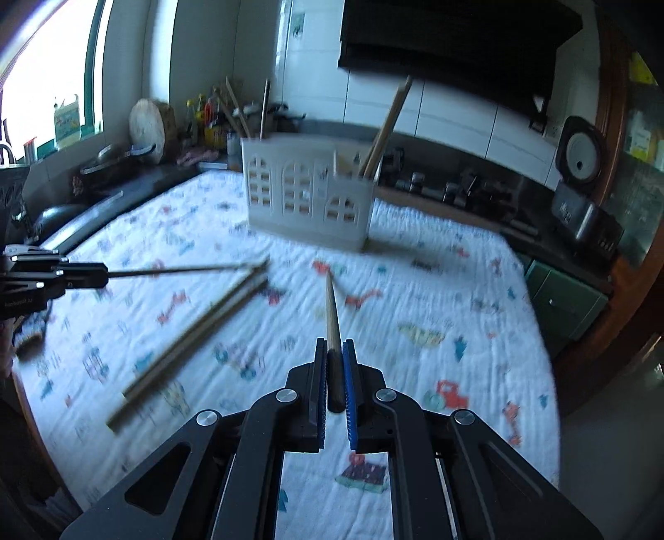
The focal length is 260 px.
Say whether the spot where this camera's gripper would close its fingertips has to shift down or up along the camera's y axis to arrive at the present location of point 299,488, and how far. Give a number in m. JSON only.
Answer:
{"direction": "down", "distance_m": 0.105}

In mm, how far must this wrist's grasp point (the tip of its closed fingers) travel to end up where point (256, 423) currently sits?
72

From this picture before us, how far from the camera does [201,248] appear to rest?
33.5 centimetres

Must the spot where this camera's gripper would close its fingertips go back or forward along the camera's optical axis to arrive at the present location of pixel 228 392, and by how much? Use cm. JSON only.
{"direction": "forward", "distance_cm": 5.5}

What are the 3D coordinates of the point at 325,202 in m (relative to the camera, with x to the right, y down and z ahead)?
(-0.007, -0.103, 0.320)

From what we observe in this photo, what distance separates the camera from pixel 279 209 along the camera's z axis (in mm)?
347

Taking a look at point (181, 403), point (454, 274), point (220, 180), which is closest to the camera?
point (181, 403)

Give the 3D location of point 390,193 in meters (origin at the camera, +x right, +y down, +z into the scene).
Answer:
(0.151, -0.226, 0.611)

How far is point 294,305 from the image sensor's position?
10.53 inches

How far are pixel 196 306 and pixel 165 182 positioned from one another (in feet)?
2.252

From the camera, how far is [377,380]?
0.086 m

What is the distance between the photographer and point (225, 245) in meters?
0.345

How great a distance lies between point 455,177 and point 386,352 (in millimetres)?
958

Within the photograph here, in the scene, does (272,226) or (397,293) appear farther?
(272,226)

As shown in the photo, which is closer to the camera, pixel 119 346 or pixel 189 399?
pixel 189 399

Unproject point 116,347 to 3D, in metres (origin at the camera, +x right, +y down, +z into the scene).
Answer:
(-0.228, 0.068, 0.193)

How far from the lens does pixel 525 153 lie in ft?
2.512

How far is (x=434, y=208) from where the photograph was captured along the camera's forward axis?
56.6 centimetres

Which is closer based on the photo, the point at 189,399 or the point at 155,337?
the point at 189,399

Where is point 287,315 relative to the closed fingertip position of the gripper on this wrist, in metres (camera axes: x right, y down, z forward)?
(-0.046, -0.004, 0.127)

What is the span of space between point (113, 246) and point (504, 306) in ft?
2.088

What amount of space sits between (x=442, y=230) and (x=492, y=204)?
1.460ft

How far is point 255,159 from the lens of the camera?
310mm

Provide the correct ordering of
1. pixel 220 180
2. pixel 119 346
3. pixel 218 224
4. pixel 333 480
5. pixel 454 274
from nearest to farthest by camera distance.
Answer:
1. pixel 333 480
2. pixel 119 346
3. pixel 454 274
4. pixel 218 224
5. pixel 220 180

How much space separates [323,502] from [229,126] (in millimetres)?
1140

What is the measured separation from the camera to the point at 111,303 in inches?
9.26

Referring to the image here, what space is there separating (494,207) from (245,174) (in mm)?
770
